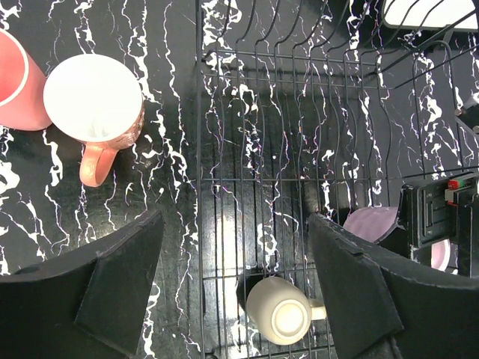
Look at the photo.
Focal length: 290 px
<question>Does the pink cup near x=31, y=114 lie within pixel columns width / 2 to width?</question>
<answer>no</answer>
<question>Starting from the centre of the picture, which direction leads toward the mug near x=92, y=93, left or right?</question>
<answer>left</answer>
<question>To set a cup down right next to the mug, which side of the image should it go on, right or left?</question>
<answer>left</answer>
